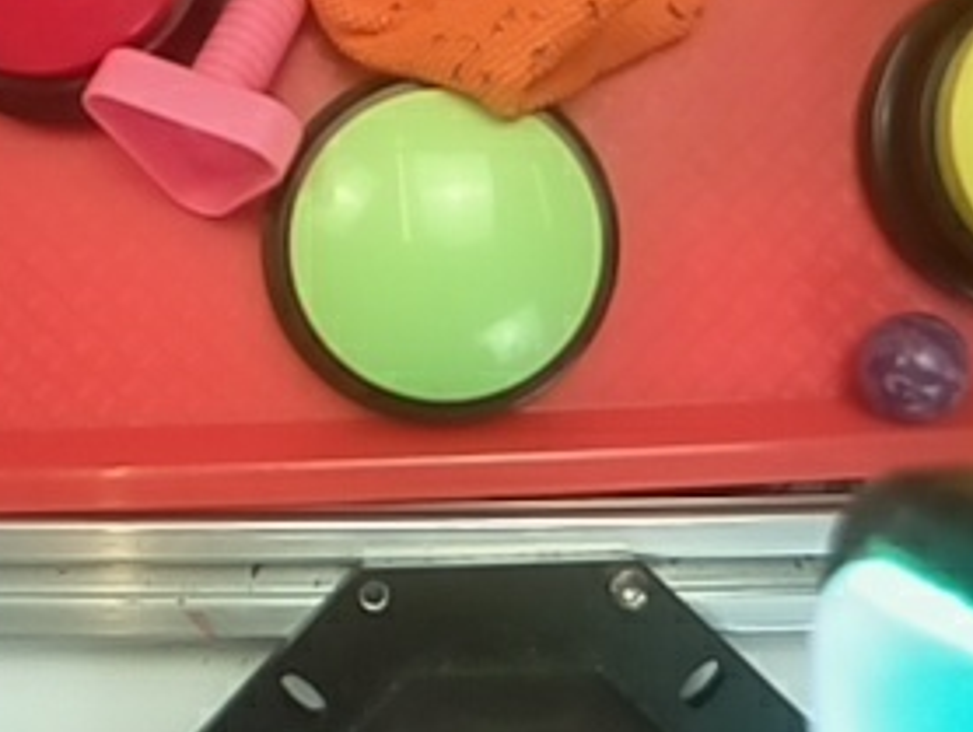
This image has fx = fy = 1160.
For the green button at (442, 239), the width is 7.2 centimetres.
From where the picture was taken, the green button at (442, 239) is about 25.6 centimetres away.
